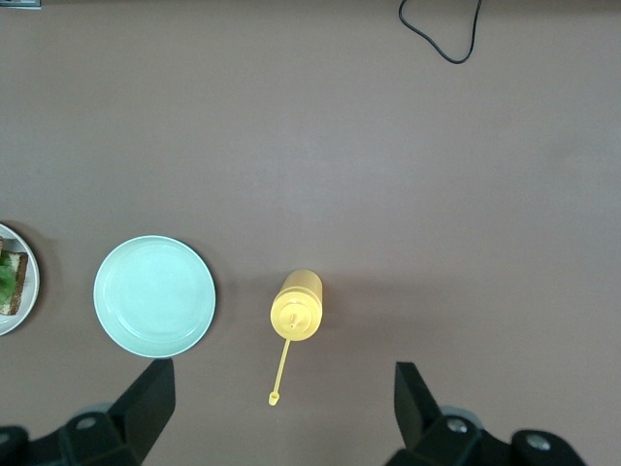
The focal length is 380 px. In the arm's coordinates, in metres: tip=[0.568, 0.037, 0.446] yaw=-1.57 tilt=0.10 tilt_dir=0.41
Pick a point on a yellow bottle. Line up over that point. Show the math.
Yellow bottle: at (296, 308)
Spot straight below the gripper: (314, 263)
Offset right in the picture ≈ -0.018 m
Offset up in the picture ≈ -0.035 m
Picture right, in the arm's axes = (cos(yaw), sin(yaw)) = (cos(-1.57), sin(-1.57)) = (0.001, -1.000)
Picture up, in the arm's axes = (-sin(yaw), cos(yaw)) = (1.000, 0.001)
Move = offset right × picture right + offset up × picture up = -0.018 × (0.001, -1.000) + (-0.035) × (1.000, 0.001) = (-0.035, 0.018) m
New position = tip + move = (0.568, 0.037) + (-0.035, 0.018) = (0.533, 0.055) m
Length of the move = √((-0.035)² + 0.018²) = 0.039 m
Lined up before the move (within 0.02 m)? 0.039 ≥ 0.02, so no
